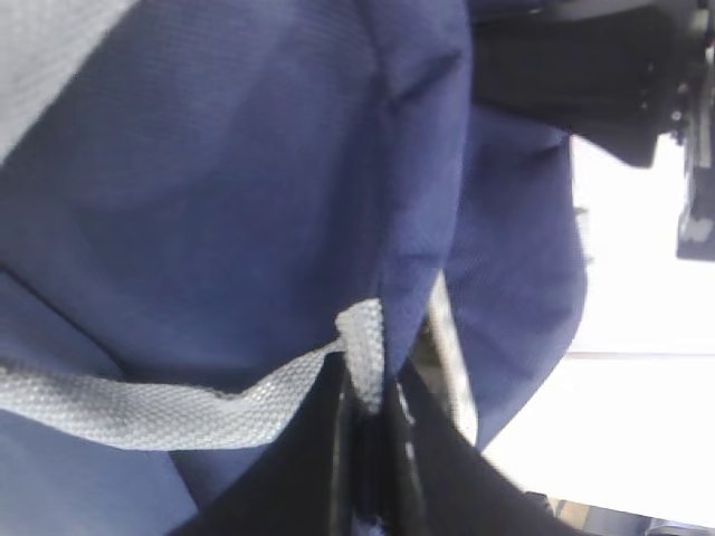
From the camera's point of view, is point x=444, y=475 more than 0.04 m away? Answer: yes
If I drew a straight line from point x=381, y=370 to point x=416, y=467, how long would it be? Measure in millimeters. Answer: 28 mm
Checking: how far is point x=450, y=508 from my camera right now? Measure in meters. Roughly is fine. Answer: 0.07 m
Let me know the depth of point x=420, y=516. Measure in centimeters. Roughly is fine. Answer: 6 cm
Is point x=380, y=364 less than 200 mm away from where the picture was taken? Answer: yes
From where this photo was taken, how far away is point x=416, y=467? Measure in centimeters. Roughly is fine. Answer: 8 cm
